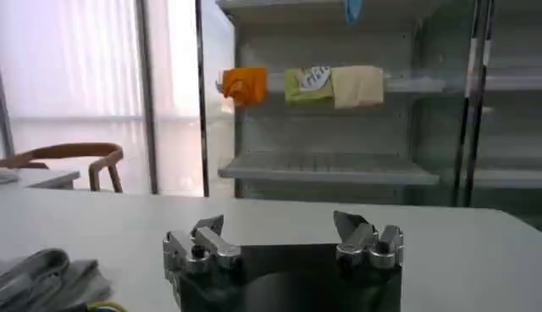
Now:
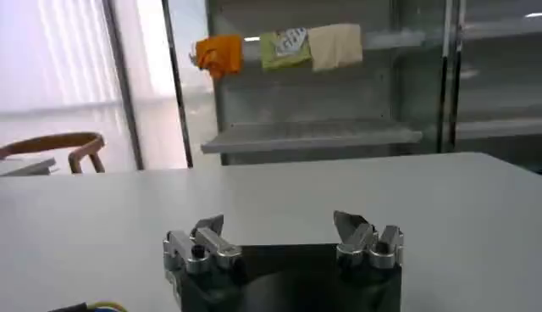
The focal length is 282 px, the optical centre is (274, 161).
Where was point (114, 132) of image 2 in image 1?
[133, 147]
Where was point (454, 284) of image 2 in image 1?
out of view
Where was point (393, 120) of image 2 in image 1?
[409, 161]
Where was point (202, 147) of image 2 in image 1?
[219, 170]
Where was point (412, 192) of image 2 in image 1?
[434, 247]
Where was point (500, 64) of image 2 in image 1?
[519, 115]
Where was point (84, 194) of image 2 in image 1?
[108, 215]
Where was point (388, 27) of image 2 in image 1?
[409, 73]
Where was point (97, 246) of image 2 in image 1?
[125, 276]
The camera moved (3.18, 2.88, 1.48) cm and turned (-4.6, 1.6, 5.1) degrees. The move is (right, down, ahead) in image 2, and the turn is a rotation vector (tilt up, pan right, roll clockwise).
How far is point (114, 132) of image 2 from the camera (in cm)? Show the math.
Match in image 1: (133, 147)
Lens distortion: small
Without the rotation = (133, 147) rotated by (4.6, -1.6, -5.1) degrees = (120, 137)
Shift in x = 120 − 114 = 6 px, too small to triangulate
Depth by eye ≈ 193.1 cm
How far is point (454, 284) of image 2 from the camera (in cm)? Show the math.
Match in image 1: out of view, so can't triangulate
Depth by eye ≈ 23.7 cm
